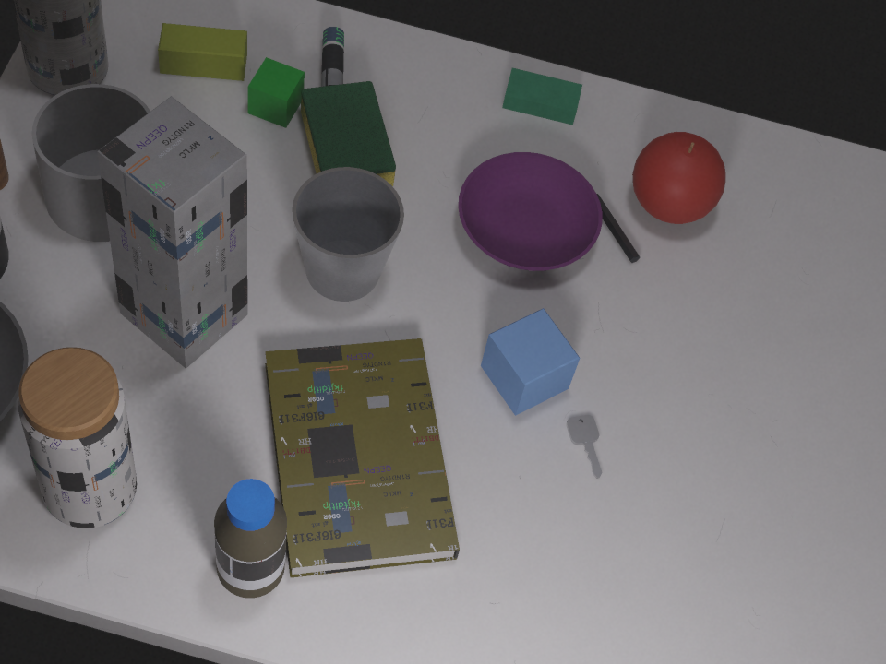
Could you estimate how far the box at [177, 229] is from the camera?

95.0 cm

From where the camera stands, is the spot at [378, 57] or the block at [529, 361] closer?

the block at [529, 361]

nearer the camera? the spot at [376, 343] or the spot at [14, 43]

the spot at [376, 343]

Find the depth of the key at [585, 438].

110.3 cm

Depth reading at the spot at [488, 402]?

111.3 cm

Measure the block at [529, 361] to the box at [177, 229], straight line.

27.9 cm

